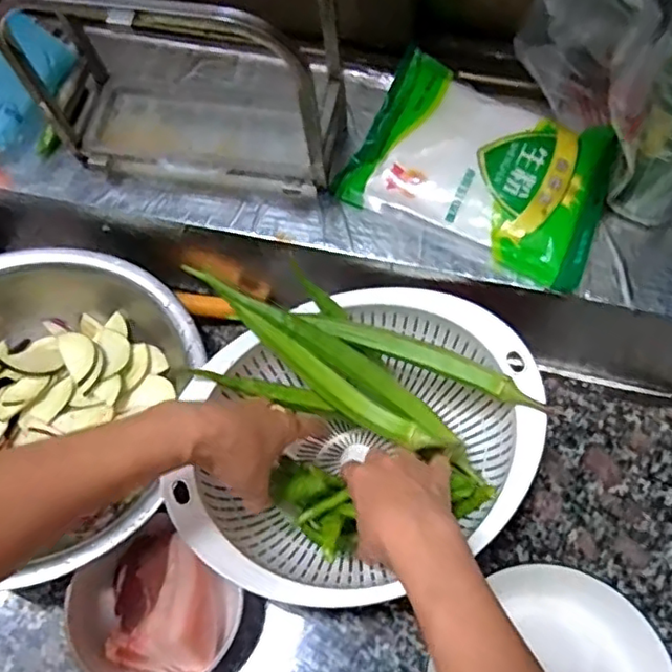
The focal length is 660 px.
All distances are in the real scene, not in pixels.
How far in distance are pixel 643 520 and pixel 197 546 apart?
36.2 centimetres

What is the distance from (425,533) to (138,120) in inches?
16.06

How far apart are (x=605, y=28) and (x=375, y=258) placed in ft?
0.735

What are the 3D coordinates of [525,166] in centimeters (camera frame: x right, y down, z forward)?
(14.9, -13.3, 51.3)

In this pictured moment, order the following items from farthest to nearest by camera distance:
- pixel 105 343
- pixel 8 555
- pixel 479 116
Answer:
1. pixel 105 343
2. pixel 479 116
3. pixel 8 555

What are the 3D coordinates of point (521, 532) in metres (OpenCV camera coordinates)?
(0.155, 0.164, 0.542)

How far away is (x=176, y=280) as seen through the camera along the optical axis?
66.3 cm

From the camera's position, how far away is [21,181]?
0.582 m

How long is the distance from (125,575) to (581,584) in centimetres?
34.1

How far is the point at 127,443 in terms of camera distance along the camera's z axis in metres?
0.362

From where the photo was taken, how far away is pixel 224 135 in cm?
55.2

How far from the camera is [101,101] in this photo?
0.567 meters

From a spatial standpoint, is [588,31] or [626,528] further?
[626,528]

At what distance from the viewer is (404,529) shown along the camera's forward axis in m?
0.396

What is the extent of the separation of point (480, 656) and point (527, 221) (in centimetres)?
31.7

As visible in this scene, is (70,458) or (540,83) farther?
(540,83)

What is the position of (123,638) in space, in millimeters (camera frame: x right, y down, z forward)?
(-151, 216, 469)

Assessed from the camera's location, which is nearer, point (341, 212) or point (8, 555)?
point (8, 555)

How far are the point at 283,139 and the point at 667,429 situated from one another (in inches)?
16.50

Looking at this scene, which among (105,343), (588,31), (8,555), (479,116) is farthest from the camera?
(105,343)

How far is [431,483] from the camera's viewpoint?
440 millimetres

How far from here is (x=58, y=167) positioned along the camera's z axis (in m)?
0.572

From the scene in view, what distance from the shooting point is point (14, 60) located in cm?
45.7
